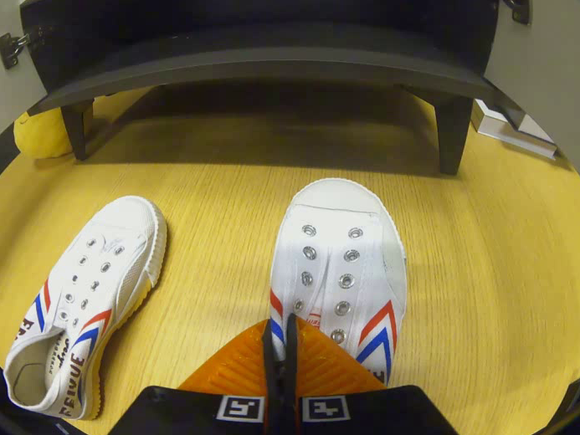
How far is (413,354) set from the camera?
0.487 ft

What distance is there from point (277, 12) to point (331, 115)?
23.1 cm

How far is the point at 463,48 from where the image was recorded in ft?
0.551

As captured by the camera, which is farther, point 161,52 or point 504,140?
point 504,140

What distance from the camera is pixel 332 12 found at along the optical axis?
0.966 ft

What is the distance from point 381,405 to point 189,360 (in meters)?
0.136

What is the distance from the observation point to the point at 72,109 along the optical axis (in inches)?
8.56

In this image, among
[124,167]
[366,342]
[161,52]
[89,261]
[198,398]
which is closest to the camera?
[198,398]

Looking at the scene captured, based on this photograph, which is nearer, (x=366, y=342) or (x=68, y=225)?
(x=366, y=342)

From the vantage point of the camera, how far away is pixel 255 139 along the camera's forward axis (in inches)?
11.41

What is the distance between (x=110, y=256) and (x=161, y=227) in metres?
0.049

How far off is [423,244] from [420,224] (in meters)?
0.023

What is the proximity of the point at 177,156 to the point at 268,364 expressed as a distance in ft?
0.862

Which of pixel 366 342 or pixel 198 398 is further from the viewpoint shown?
pixel 366 342

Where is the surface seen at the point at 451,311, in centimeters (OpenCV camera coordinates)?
(12.2, 8.1, 16.4)

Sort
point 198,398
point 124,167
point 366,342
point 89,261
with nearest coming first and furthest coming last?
point 198,398 → point 366,342 → point 89,261 → point 124,167

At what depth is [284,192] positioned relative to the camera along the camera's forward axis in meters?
0.240

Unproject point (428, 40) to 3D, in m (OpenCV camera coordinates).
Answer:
(0.180, -0.255, 0.236)

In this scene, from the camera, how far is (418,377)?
5.35 inches

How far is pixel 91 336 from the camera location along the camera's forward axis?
4.40 inches

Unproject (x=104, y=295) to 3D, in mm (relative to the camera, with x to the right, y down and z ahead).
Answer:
(-116, 56, 132)

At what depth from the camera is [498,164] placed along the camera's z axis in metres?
0.267

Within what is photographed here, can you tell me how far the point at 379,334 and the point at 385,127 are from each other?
27.8cm
